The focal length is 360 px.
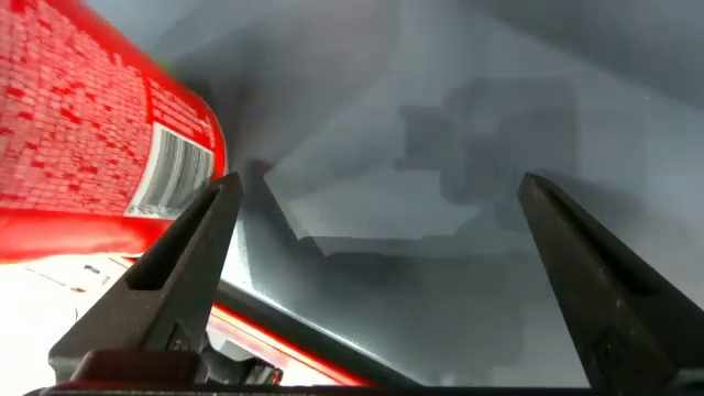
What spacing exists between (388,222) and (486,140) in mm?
50

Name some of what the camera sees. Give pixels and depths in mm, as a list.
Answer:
- can (88,121): 73 mm

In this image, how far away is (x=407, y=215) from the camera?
0.445ft

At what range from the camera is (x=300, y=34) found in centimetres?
14.7

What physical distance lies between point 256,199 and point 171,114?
1.80 inches

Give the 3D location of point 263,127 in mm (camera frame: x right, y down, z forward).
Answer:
(-35, -28, 141)

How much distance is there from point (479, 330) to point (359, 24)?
12.7 cm

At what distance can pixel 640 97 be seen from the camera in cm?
14.1

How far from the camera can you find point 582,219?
9.6cm

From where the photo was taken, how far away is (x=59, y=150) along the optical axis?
69 mm

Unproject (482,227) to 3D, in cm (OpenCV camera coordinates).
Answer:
(4.8, 1.0, 13.5)

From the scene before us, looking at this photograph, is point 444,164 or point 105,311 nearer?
point 105,311

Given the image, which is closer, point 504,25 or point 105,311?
point 105,311

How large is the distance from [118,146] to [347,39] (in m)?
0.098

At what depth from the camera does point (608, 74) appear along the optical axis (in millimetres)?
143

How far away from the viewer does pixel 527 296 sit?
132 millimetres

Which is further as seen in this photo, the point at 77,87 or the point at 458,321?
the point at 458,321

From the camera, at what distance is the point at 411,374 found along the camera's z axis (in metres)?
0.128
